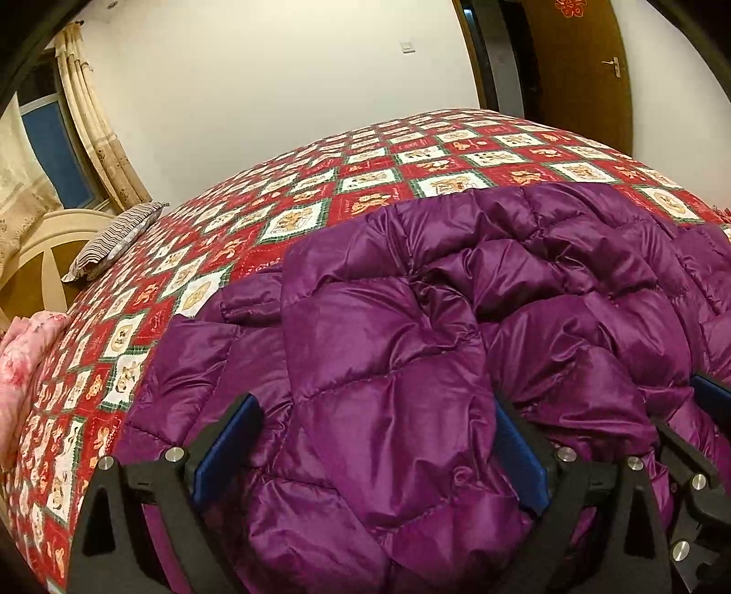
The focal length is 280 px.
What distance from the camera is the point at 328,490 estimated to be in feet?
0.282

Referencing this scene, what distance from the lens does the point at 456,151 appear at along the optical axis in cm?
38.7

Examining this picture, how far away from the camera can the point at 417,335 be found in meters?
0.116

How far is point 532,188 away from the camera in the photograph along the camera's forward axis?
13.9 centimetres

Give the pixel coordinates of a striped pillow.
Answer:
[114, 240]

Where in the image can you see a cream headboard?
[50, 238]

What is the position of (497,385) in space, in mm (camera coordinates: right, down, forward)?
(51, 28, 100)

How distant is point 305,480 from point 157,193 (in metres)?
2.214

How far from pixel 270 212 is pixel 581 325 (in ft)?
1.300

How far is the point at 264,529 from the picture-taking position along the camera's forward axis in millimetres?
76

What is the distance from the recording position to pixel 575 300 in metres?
0.096

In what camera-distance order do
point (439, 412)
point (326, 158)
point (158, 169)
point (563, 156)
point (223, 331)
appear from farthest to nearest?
point (158, 169) > point (326, 158) > point (563, 156) > point (223, 331) > point (439, 412)

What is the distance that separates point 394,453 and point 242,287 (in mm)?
149

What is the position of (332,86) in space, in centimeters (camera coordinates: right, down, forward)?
(-23.6, -149.1, 138.0)

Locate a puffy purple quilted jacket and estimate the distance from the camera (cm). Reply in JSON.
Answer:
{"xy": [457, 297], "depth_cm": 12.8}

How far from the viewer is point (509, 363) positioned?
10.1 centimetres

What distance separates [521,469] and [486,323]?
0.227 feet

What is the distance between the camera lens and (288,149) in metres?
1.630

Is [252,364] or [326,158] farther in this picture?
[326,158]

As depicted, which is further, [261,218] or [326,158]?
[326,158]
